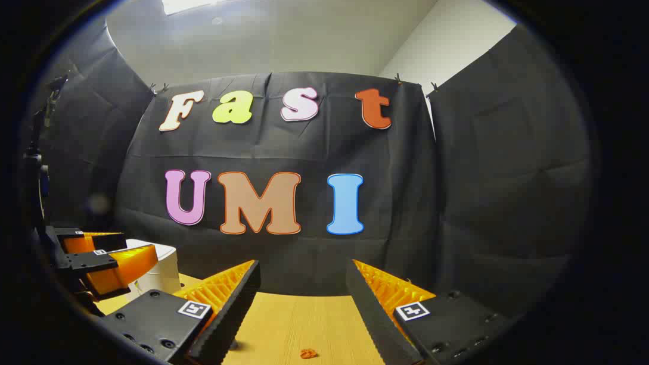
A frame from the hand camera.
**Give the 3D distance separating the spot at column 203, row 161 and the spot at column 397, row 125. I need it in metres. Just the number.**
0.981

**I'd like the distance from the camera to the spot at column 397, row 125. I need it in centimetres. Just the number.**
93.6

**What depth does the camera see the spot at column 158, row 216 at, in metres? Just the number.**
0.675

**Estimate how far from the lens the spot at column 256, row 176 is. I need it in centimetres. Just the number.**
79.5

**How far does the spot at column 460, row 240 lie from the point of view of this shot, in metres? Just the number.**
0.723

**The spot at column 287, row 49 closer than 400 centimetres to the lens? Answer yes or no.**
Yes.

